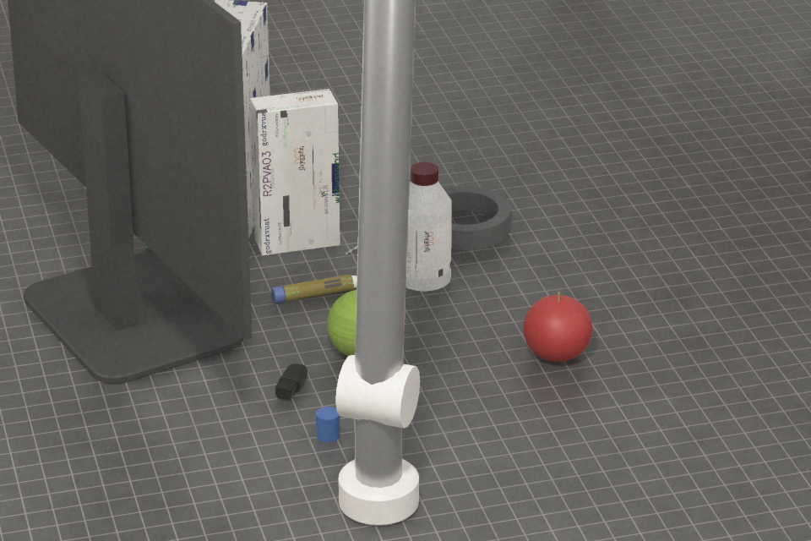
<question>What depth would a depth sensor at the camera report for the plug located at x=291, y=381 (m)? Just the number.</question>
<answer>2.54</answer>
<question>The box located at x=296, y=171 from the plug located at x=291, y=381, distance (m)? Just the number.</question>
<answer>0.30</answer>
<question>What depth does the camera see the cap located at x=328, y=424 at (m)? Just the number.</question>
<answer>2.46</answer>
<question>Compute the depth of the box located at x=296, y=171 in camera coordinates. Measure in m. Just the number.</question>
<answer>2.74</answer>
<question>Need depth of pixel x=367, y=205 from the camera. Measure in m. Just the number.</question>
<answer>2.22</answer>
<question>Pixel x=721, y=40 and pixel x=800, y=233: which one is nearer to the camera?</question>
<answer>pixel x=800, y=233</answer>
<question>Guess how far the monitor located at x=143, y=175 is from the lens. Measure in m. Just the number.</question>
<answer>2.52</answer>
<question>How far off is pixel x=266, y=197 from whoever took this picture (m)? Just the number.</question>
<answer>2.75</answer>
